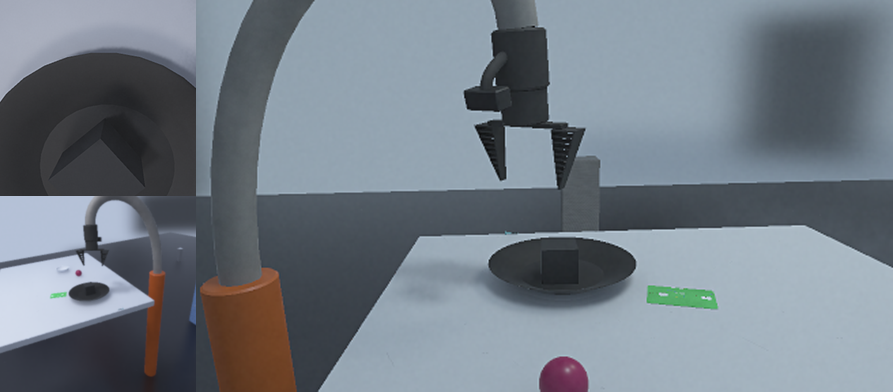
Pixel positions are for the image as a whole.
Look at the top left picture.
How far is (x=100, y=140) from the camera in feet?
0.654

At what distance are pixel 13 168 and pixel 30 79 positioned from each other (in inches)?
3.29

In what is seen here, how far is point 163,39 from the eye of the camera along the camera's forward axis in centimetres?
23.2

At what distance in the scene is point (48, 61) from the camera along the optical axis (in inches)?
9.65

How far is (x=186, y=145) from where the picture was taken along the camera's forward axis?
241 millimetres

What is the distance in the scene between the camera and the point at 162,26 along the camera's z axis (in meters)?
0.230

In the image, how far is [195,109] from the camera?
0.222m

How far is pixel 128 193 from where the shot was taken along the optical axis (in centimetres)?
20.7

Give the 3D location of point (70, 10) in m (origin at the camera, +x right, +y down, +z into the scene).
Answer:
(-0.022, -0.070, 0.234)

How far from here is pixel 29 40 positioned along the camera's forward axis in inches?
9.55

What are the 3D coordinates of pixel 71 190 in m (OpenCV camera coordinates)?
(-0.019, 0.067, 0.210)
